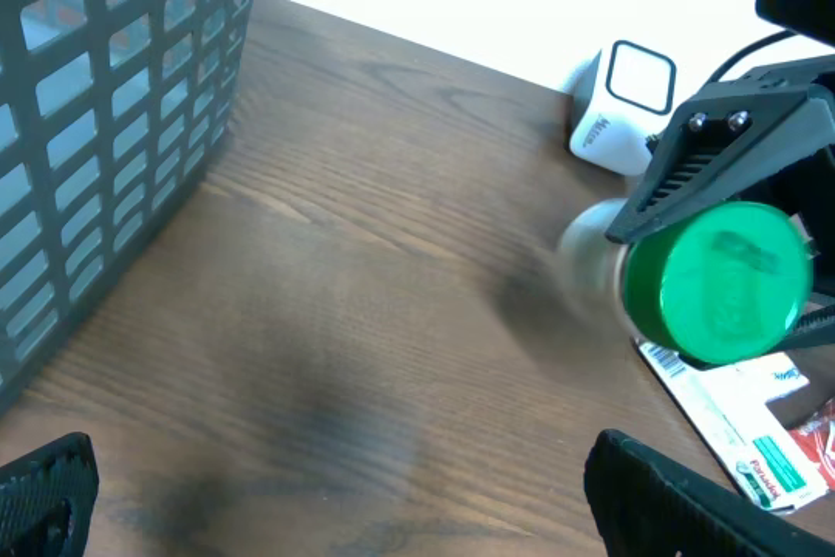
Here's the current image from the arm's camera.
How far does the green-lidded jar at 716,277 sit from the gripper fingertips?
approx 0.184 m
